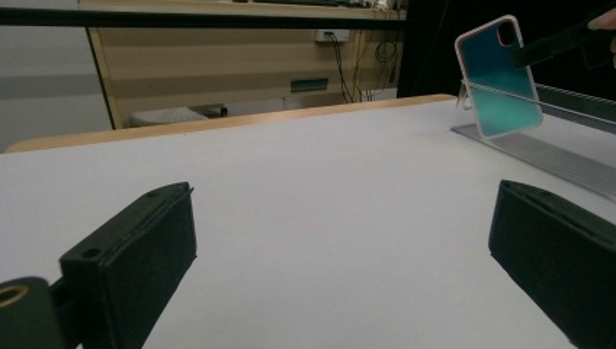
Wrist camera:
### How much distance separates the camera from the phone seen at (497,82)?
0.409 m

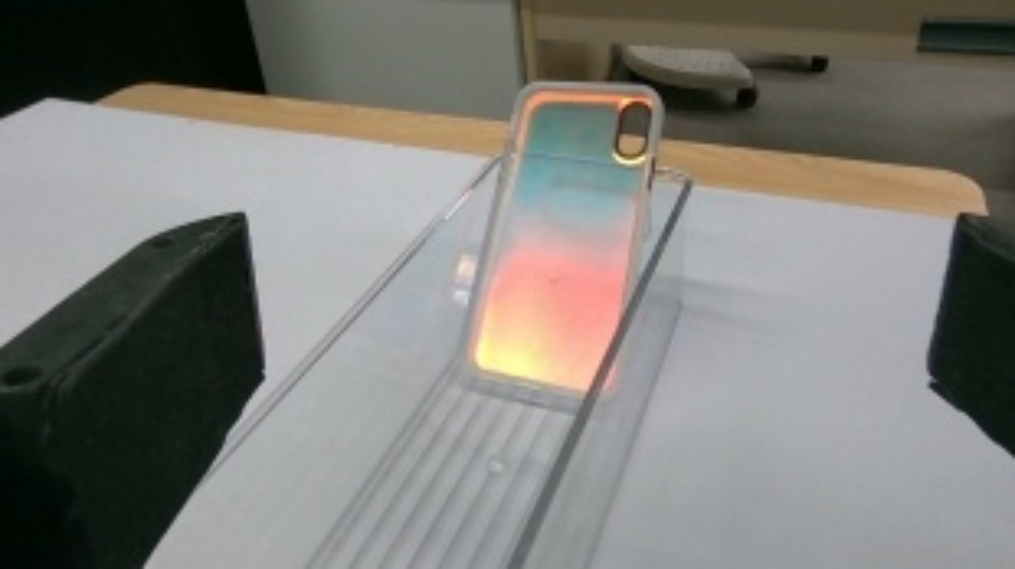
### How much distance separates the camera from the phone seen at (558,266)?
0.321 m

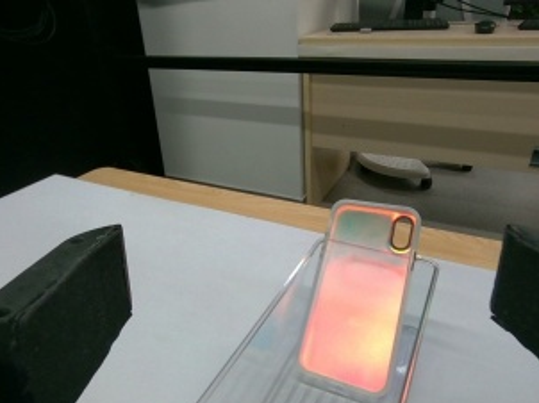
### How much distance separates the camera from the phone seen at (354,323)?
0.295 m

